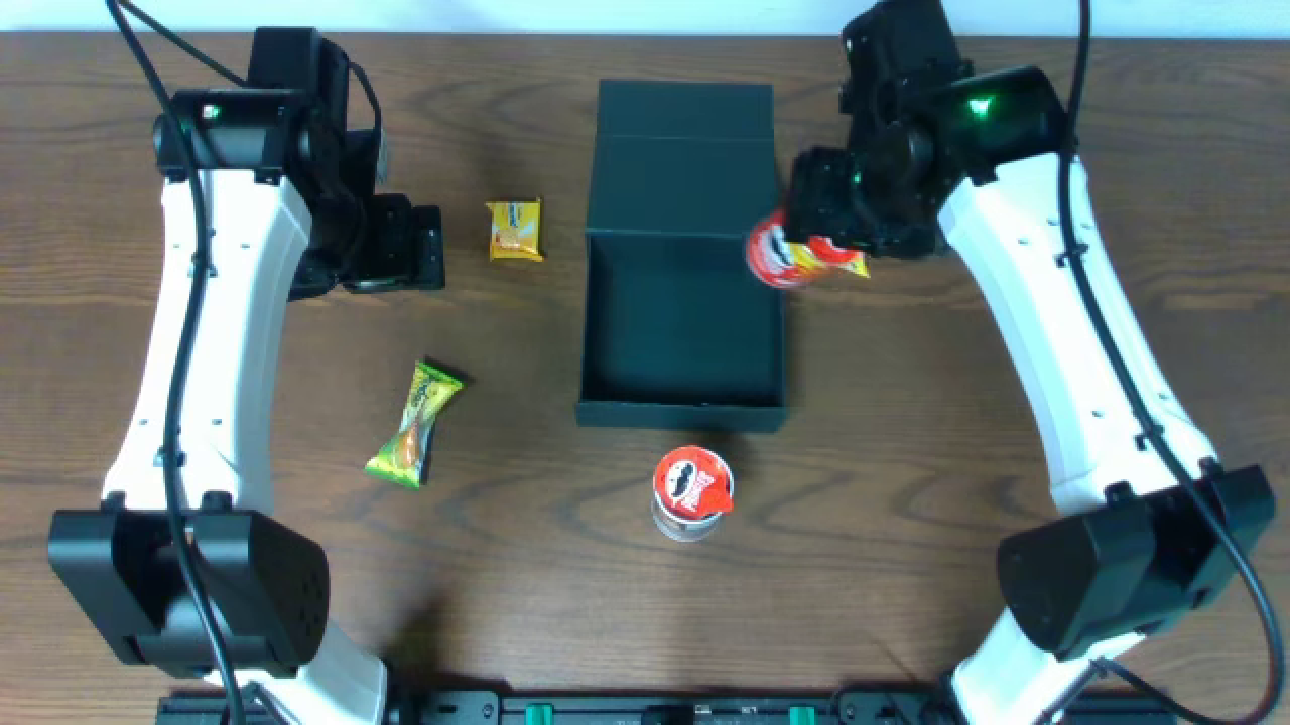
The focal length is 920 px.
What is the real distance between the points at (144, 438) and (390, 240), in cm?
27.2
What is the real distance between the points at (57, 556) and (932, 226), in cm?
57.1
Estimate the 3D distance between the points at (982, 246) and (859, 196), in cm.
15.2
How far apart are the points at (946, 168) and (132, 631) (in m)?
0.472
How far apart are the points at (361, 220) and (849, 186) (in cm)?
33.7
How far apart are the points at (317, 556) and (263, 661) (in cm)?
5.8
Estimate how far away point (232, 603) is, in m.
0.428
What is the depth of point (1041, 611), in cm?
48.4
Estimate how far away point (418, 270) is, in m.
0.682
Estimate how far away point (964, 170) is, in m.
0.475
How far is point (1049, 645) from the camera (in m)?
0.484
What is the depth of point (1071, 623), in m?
0.455
